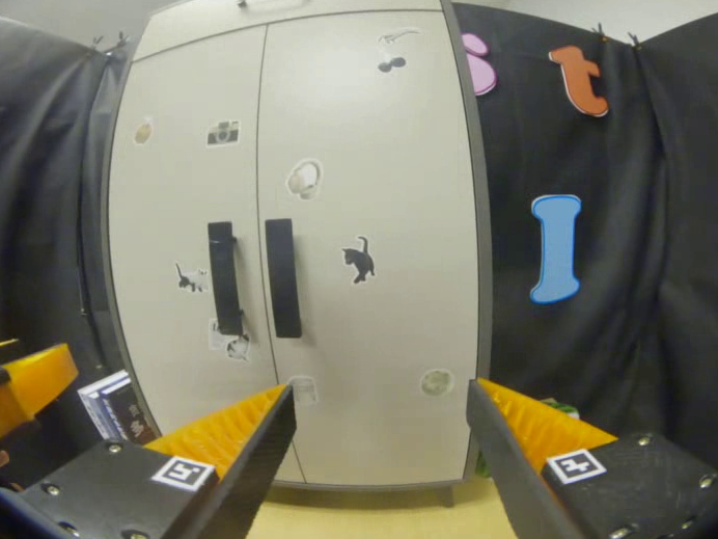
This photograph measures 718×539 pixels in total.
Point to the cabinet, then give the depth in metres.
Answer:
(296,233), 0.369 metres

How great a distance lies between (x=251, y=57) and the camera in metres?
0.337

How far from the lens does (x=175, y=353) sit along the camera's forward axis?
0.403m

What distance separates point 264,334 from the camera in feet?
1.277

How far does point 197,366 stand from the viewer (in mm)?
403

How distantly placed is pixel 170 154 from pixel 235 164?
4.17 inches

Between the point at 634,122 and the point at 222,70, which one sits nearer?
the point at 222,70

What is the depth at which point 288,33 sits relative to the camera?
1.076 ft

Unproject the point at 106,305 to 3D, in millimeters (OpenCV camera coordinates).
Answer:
(-632, 114, 643)

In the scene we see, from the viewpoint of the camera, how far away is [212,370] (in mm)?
402

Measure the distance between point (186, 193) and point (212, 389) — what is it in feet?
0.996

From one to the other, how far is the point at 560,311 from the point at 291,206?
2.257ft

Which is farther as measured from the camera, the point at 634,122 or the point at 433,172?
the point at 634,122

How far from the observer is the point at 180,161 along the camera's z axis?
364 millimetres

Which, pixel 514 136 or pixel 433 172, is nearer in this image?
pixel 433 172

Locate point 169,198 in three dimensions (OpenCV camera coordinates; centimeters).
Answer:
(-24.9, -10.0, 37.2)

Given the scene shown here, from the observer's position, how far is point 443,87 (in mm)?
327

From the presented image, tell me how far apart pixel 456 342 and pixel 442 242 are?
134mm
